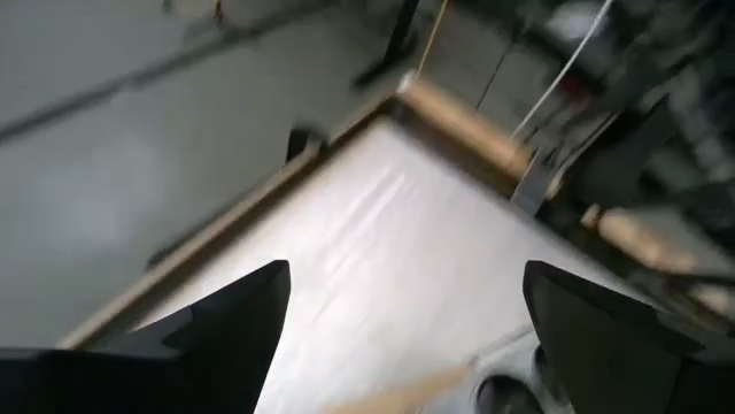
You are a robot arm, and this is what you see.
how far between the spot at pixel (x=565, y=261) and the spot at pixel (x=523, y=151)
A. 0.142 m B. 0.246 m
B.

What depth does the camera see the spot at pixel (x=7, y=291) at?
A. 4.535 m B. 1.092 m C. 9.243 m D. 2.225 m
B.

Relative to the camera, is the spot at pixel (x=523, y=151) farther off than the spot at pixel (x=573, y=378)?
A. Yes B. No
A.

